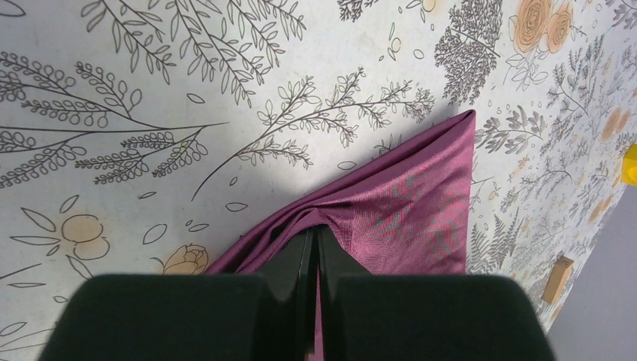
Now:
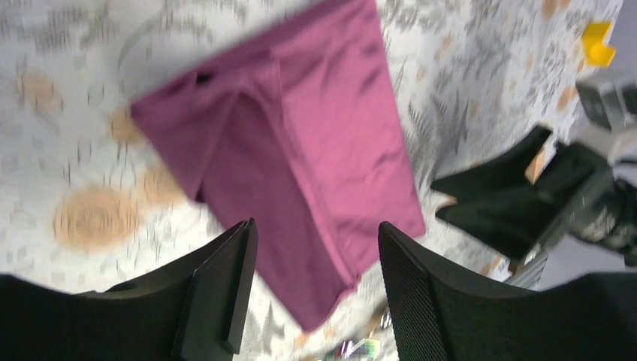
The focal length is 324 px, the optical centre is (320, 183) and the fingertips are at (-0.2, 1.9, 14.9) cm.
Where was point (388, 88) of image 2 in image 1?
[460, 211]
